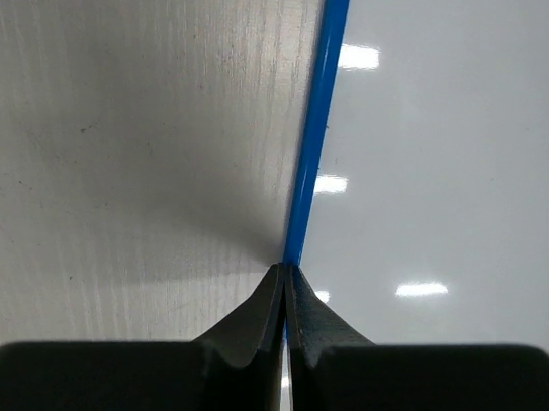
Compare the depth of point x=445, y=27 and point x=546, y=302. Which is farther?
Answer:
point x=546, y=302
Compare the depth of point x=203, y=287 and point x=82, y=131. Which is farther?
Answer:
point x=203, y=287
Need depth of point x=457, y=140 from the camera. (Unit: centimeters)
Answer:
14.3cm
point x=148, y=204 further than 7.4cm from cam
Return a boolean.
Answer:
true
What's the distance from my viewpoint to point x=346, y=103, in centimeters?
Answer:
12.9cm
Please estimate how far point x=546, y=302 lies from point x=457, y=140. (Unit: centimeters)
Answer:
11.8cm
